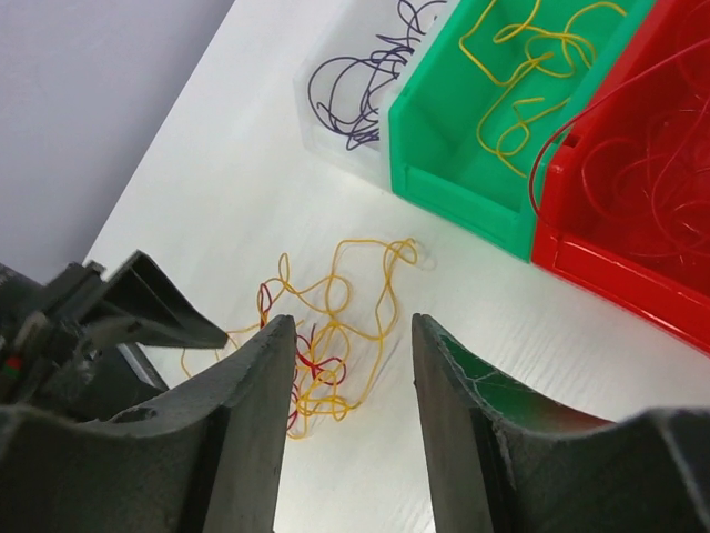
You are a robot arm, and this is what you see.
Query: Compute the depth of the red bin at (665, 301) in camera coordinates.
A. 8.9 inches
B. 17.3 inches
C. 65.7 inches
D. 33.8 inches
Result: A
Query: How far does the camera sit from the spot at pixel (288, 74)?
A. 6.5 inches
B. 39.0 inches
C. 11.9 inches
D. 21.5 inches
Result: D
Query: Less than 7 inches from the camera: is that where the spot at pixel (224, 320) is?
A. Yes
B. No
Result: B
